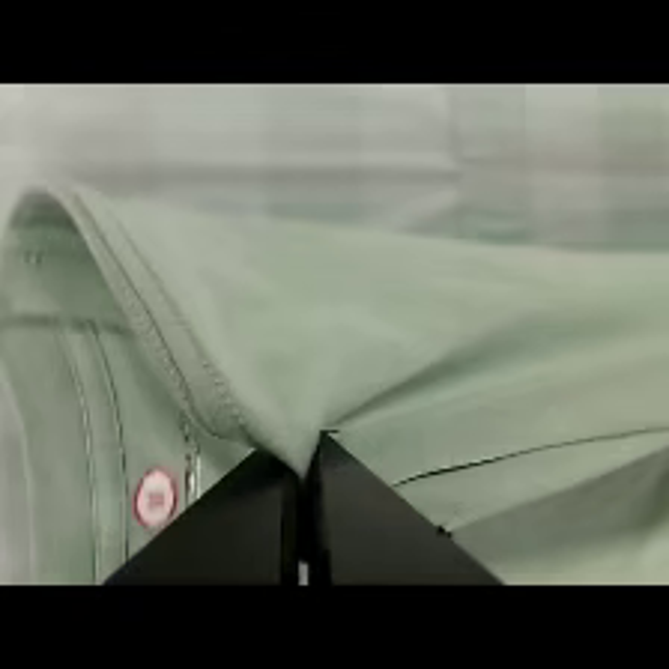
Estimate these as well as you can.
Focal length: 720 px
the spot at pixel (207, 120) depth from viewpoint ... 0.24 m
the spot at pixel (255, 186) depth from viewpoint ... 0.25 m
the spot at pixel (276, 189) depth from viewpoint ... 0.25 m
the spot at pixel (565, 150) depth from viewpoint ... 0.29 m
